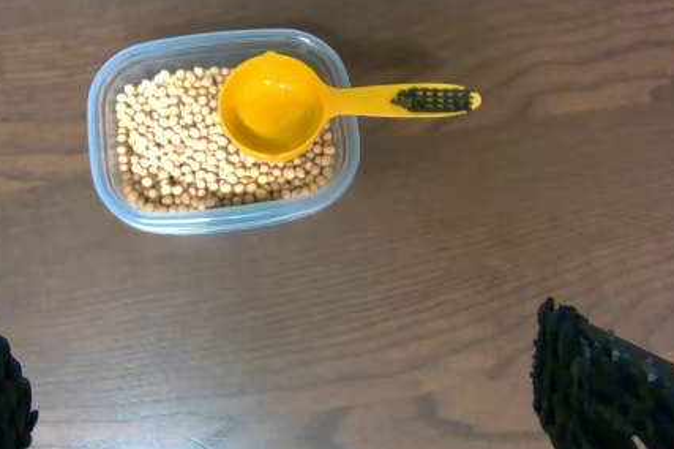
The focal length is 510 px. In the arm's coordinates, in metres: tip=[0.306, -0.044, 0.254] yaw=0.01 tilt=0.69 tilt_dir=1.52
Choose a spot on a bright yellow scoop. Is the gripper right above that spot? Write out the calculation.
Bright yellow scoop: at (281, 105)
Spot straight below the gripper: (245, 340)
Error right in the image ≈ 0.020 m
Error up in the image ≈ 0.144 m
Image right, in the arm's axes = (cos(yaw), sin(yaw)) = (cos(0.01), sin(0.01)) = (1.000, 0.010)
Image up, in the arm's axes = (-sin(yaw), cos(yaw)) = (-0.010, 1.000)
Move = error right × image right + error up × image up = 0.020 × (1.000, 0.010) + 0.144 × (-0.010, 1.000) = (0.019, 0.144) m
New position = tip + move = (0.306, -0.044) + (0.019, 0.144) = (0.325, 0.100) m
Distance to move = √(0.019² + 0.144²) = 0.145 m
Lined up (within 0.02 m)? 0.145 ≥ 0.02, so no
